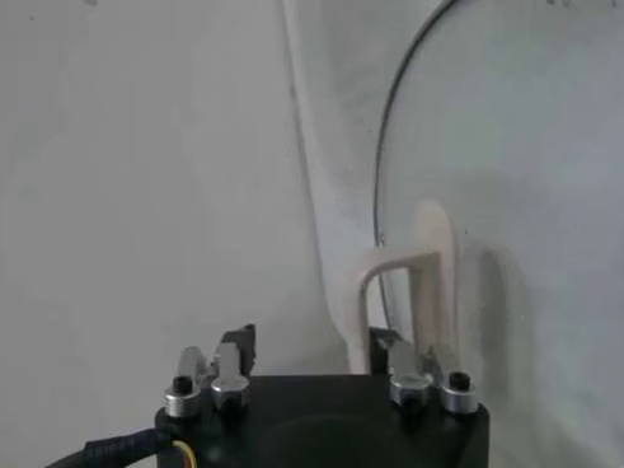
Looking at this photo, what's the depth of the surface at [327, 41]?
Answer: 0.387 meters
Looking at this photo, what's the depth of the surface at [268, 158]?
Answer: 0.580 meters
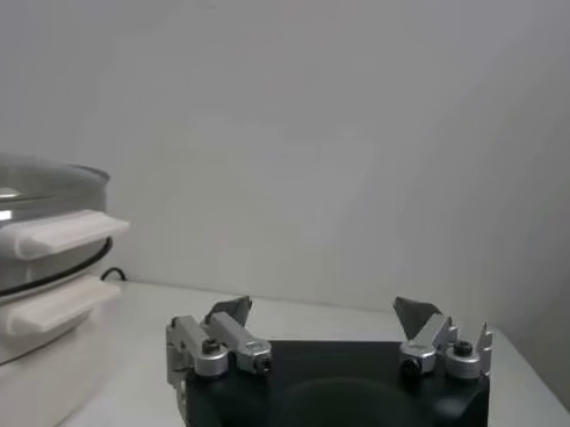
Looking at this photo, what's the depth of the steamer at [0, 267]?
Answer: 0.274 meters
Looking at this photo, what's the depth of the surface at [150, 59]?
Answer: 0.616 meters
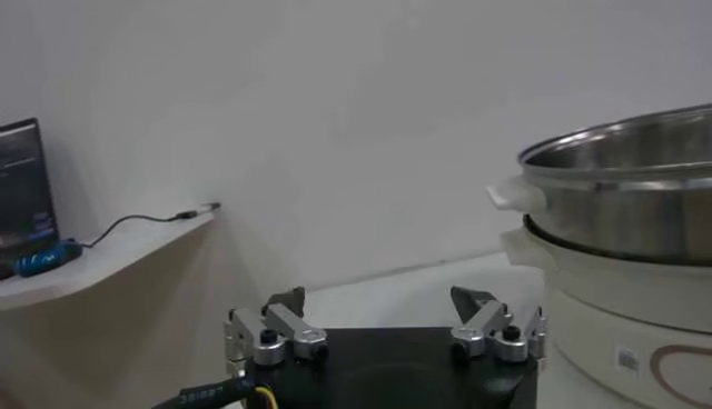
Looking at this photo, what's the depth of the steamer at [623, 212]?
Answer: 0.270 meters
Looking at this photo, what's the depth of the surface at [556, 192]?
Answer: 0.319 meters
